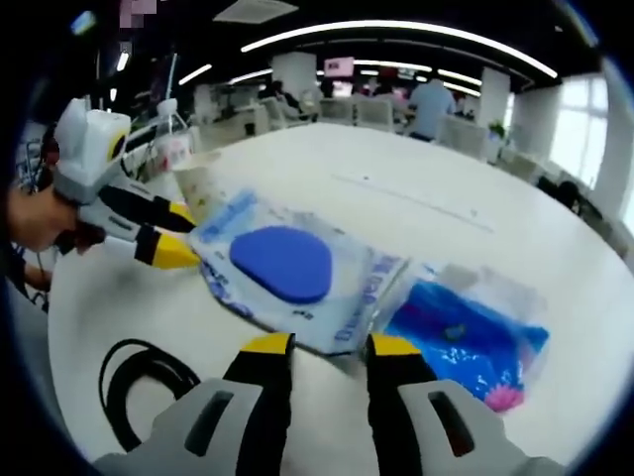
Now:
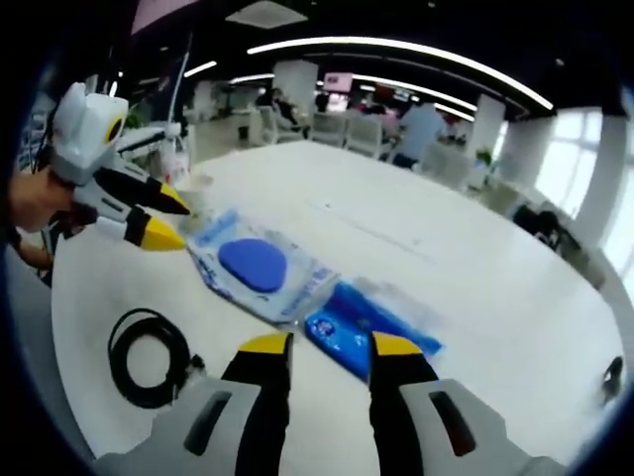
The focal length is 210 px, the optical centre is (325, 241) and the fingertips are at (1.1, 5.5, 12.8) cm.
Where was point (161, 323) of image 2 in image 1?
[158, 357]
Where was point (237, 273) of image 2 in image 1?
[259, 277]
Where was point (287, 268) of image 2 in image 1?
[333, 263]
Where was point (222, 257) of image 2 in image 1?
[234, 255]
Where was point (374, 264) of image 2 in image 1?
[442, 243]
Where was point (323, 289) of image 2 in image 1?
[393, 289]
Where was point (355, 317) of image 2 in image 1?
[442, 326]
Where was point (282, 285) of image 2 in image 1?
[330, 289]
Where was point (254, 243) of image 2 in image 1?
[279, 231]
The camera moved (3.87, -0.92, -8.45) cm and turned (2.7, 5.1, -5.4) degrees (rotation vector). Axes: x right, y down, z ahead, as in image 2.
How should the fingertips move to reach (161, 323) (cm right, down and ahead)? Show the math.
Same point in image 1: (158, 357)
Lens distortion: too large to triangulate
Estimated depth ~ 16.5 cm
Right of the camera ~ -18.0 cm
Down from the camera ~ 9.1 cm
From the fingertips = (right, down, depth) - fingertips = (-18.0, 9.1, 16.5) - (1.1, 5.5, 12.8) = (-19.1, 3.6, 3.7) cm
Between the fingers? no
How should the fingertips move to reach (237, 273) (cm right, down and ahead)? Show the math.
Same point in image 1: (259, 277)
Lens distortion: small
Corrected for the turn = (259, 277) rotated by (-2.7, -5.1, 5.4) degrees = (233, 281)
Disparity in y = 281 - 273 = 8 px, too small to triangulate
Estimated depth ~ 24.8 cm
Right of the camera ~ -11.3 cm
Down from the camera ~ 4.0 cm
From the fingertips = (right, down, depth) - fingertips = (-11.3, 4.0, 24.8) - (1.1, 5.5, 12.8) = (-12.4, -1.5, 12.0) cm
Between the fingers? no
